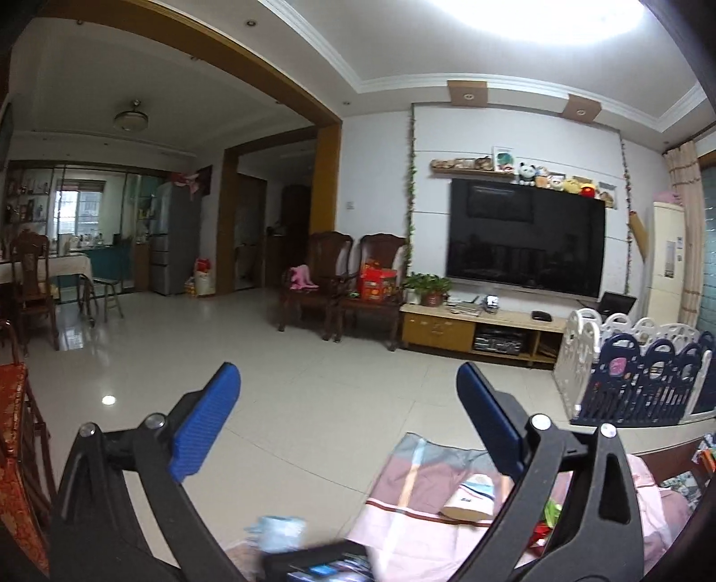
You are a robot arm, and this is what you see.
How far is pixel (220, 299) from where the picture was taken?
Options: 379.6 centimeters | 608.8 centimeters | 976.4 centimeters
379.6 centimeters
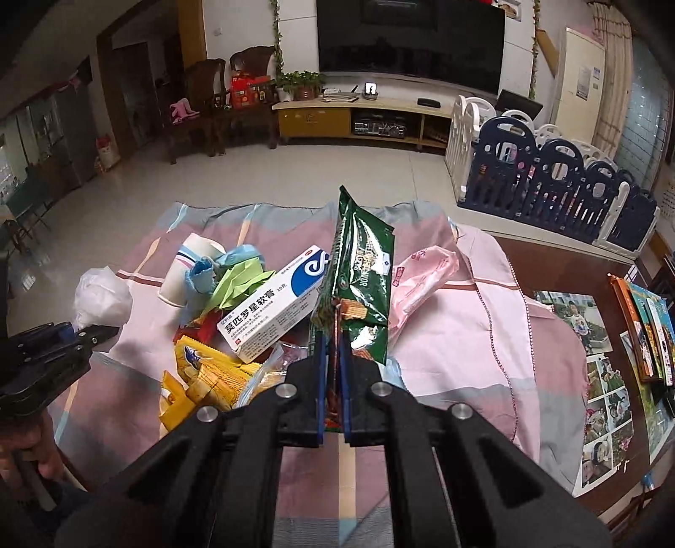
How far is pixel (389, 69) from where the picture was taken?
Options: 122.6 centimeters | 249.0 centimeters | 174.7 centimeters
174.7 centimeters
